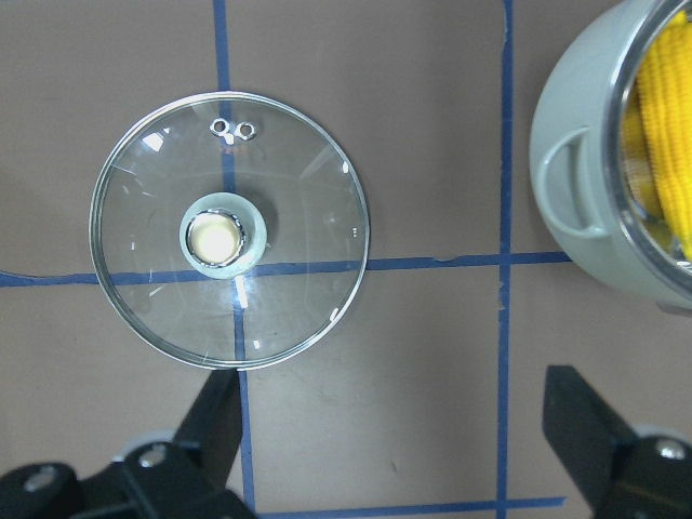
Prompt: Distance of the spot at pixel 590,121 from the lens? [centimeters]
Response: 31.3 cm

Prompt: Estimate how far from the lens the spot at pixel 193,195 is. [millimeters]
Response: 430 mm

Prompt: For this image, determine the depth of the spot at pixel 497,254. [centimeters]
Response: 44.6 cm

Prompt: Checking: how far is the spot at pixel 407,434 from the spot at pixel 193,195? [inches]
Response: 11.3 in

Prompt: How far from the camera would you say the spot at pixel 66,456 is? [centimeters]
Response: 45.5 cm

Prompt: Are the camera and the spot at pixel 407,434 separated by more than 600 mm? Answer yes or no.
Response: No

